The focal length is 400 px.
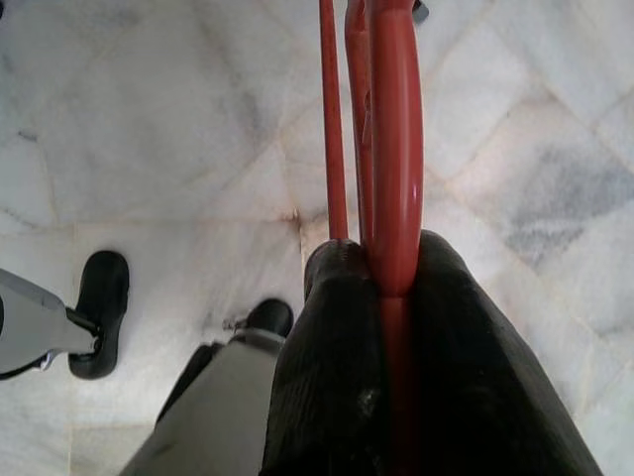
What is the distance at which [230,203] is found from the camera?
643 millimetres

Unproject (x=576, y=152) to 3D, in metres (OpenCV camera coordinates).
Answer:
(0.447, -0.144, 0.687)

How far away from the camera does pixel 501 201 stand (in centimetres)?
67.2

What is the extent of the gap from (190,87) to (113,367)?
1.509 ft

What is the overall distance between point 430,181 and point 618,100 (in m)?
0.374

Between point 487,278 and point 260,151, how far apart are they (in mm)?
430

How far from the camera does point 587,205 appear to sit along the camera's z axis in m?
0.683

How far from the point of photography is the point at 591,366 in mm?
674

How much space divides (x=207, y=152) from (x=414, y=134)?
620mm

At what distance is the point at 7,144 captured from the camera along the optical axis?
2.057 feet

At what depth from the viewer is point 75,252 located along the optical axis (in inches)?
24.69

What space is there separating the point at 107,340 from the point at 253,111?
41.9cm

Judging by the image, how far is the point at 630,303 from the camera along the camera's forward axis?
26.82 inches

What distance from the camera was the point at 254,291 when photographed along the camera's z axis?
64.0cm

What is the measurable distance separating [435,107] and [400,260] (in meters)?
0.666

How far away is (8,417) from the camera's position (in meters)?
0.615

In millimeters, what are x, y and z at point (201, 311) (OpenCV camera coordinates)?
(-183, 121, 634)

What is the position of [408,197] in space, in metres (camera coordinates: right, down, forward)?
(0.015, -0.006, 0.068)
